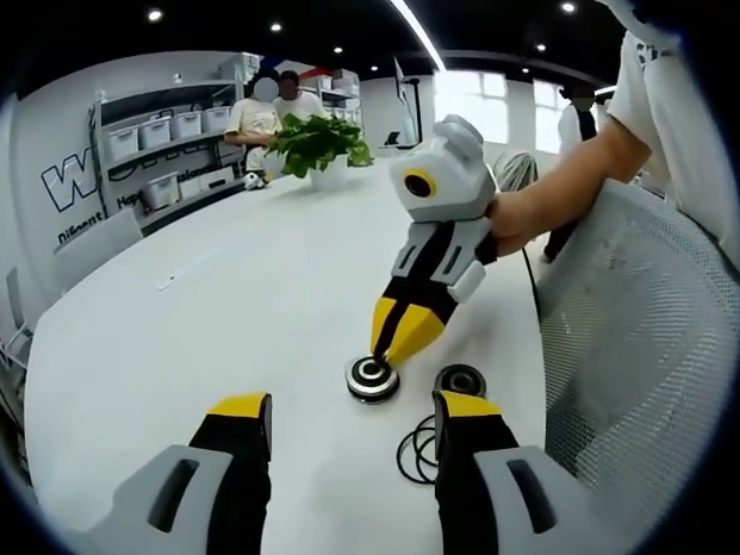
**Question:** please estimate depth for the point at (354, 280)
I need it in cm. Answer in JSON.
**Answer:** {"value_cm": 34.4}

**Question:** Does the camera see the held wheel located at (374, 376) from a shorter distance than the point at (297, 195)? Answer in JSON.
**Answer:** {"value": true}

**Question:** Estimate how far from the lens the flat wheel located at (462, 379) is. I need it in cm. Answer in JSON.
**Answer:** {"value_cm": 17.5}

**Question:** Compute the depth of the potted plant located at (322, 138) in camera coordinates. I need it in cm. Answer in JSON.
**Answer:** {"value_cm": 74.1}

**Question:** checking depth order, the point at (327, 323) or the point at (490, 384) nearer the camera? Answer in JSON.
**Answer:** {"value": "point at (490, 384)"}

**Question:** is the point at (532, 176) more distant from the lens than the point at (418, 436)
Answer in JSON.
**Answer:** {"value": true}

